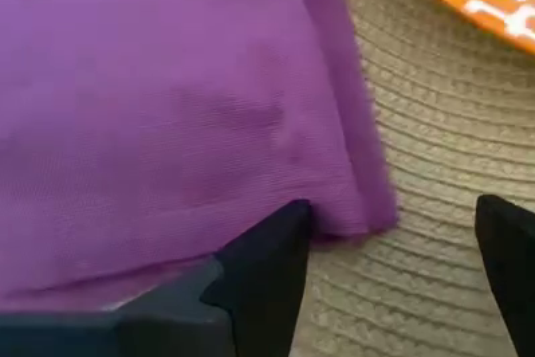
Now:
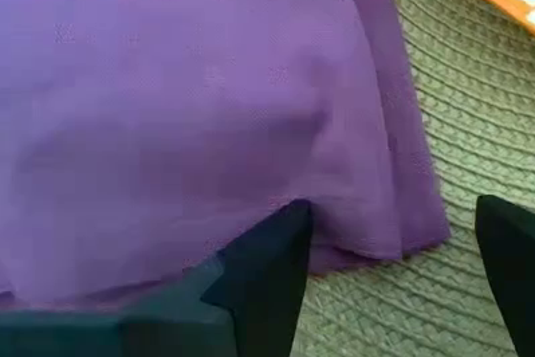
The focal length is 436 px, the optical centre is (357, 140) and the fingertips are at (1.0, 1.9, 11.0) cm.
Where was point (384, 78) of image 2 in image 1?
[335, 71]
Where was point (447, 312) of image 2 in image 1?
[397, 293]
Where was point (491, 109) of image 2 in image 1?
[439, 97]
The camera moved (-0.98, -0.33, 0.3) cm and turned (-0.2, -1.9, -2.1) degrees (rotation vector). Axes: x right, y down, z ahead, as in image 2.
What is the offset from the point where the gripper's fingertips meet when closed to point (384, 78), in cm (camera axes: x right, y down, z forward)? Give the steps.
In image 1: (335, 71)
Lens distortion: small
With the camera's turn undone = (335, 71) rotated by (0.2, 1.9, 2.1) degrees = (352, 69)
Disparity in x = 352 - 384 = -32 px
Pixels from centre = 352 - 357 = -5 px
Depth = (focal length * move right - pixels from centre * move ahead) / disparity = (436 * (-0.98) - (-5) * 0.3) / (-32) = (-427.28 - (-1.5)) / (-32) = -425.78 / (-32) = 13.3 cm
Right of the camera = (x - centre x) * depth / focal length = (384 - 357) * 13.3 / 436 = 0.8 cm
Down from the camera = (y - centre y) * depth / focal length = (78 - 140) * 13.3 / 436 = -1.9 cm
Offset = (right, down, depth) - fingertips = (0.8, -1.9, 13.3) - (1.0, 1.9, 11.0) = (-0.2, -3.8, 2.3) cm
Between the fingers? no
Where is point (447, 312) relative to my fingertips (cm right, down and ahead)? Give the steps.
In image 1: (397, 293)
Lens distortion: small
With the camera's turn undone = (397, 293) rotated by (0.2, 1.9, 2.1) degrees = (406, 293)
Disparity in x = 406 - 447 = -41 px
Pixels from centre = 406 - 357 = 49 px
Depth = (focal length * move right - pixels from centre * move ahead) / disparity = (436 * (-0.98) - 49 * 0.3) / (-41) = (-427.28 - 14.7) / (-41) = -441.98 / (-41) = 10.8 cm
Right of the camera = (x - centre x) * depth / focal length = (447 - 357) * 10.8 / 436 = 2.2 cm
Down from the camera = (y - centre y) * depth / focal length = (312 - 140) * 10.8 / 436 = 4.3 cm
Offset = (right, down, depth) - fingertips = (2.2, 4.3, 10.8) - (1.0, 1.9, 11.0) = (1.2, 2.4, -0.2) cm
Between the fingers? no
